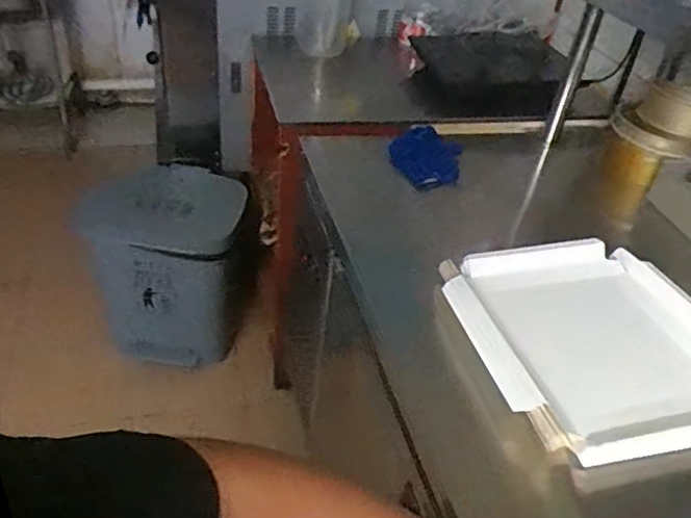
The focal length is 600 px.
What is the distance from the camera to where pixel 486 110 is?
4.415 feet

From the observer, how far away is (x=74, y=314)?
1512 millimetres

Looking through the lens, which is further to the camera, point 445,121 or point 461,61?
point 461,61

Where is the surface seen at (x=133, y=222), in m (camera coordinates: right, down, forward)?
(-0.484, -0.084, 1.379)

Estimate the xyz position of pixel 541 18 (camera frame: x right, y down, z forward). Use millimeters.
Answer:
(510, -626, 1569)

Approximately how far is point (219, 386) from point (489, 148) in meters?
0.95

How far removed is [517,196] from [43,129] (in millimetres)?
2067

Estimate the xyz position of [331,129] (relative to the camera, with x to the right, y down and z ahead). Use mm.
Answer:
(-27, -251, 1170)

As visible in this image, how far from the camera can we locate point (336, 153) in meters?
1.23

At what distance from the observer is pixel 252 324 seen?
5.166ft

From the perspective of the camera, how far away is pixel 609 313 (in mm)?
799

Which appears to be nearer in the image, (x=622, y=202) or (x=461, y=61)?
(x=622, y=202)

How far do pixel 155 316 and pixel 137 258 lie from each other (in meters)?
0.20

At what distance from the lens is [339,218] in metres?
1.39

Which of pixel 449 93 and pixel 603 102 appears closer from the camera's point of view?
pixel 603 102

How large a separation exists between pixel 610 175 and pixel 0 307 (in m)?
1.41

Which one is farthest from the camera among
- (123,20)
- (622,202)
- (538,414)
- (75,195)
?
(123,20)

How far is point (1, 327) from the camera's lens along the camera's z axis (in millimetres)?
1472

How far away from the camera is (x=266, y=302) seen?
153.4 cm

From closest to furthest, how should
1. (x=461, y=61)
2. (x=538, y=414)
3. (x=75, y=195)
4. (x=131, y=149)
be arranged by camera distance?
(x=538, y=414) < (x=75, y=195) < (x=461, y=61) < (x=131, y=149)

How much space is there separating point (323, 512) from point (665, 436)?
0.40 meters

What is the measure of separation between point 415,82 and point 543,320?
3.210ft

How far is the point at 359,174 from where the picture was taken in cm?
127.3
